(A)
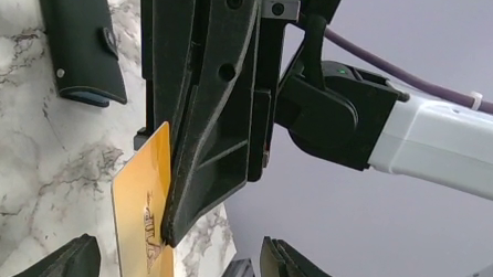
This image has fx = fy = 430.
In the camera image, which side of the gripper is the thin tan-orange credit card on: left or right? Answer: left
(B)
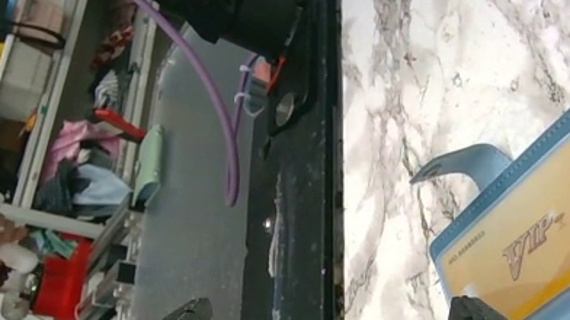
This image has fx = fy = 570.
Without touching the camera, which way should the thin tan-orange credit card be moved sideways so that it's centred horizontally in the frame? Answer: left
